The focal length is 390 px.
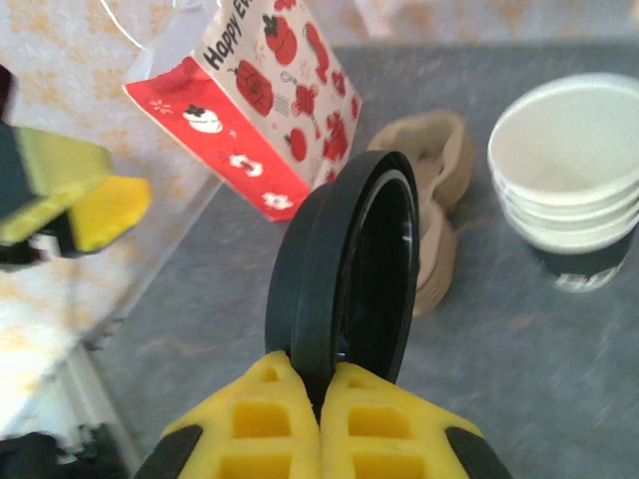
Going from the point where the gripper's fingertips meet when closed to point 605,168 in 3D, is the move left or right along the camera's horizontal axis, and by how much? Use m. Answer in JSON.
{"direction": "right", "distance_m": 0.150}

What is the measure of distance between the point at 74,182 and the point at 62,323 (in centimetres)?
61.7

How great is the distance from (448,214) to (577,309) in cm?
14.4

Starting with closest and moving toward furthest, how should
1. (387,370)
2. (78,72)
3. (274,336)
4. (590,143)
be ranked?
(274,336)
(387,370)
(590,143)
(78,72)

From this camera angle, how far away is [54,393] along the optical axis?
0.65 metres

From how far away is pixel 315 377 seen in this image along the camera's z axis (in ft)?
0.27

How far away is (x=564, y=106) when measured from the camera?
0.779 feet

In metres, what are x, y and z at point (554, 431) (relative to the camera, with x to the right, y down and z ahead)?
(0.173, 0.146, 0.289)

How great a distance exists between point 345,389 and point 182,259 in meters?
0.63

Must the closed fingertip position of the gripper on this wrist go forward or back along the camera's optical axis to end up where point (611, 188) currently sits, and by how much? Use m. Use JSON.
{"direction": "forward", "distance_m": 0.107}

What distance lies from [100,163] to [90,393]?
0.54 m

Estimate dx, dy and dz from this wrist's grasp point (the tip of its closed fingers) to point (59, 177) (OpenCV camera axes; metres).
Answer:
(-0.130, -0.064, 0.097)

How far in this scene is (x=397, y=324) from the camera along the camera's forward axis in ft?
0.52

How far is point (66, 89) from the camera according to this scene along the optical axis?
0.58 meters

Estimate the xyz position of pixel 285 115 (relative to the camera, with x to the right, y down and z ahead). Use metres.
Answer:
(-0.043, -0.135, 0.436)

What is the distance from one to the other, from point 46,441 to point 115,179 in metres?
0.33

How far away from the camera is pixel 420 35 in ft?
2.04

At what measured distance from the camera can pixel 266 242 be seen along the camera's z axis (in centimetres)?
56.6

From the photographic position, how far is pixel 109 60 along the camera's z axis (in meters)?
0.61

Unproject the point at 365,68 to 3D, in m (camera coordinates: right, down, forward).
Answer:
(0.071, -0.283, 0.656)

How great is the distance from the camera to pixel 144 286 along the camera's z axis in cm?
67.6

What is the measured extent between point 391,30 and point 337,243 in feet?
2.22

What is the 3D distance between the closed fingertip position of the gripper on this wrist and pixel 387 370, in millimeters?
69

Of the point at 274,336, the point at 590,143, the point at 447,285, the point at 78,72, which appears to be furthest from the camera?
the point at 78,72

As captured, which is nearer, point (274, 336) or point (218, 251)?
point (274, 336)

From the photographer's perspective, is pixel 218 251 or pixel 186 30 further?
pixel 218 251
